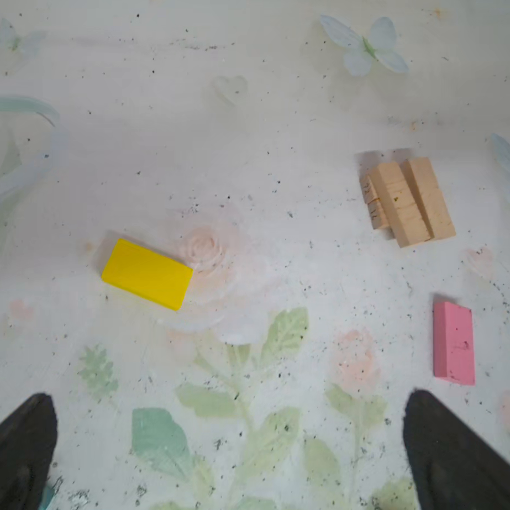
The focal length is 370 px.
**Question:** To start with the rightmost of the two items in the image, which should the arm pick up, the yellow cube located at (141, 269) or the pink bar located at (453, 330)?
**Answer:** the pink bar

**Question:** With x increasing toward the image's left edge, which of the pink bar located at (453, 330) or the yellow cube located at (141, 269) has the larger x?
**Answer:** the yellow cube

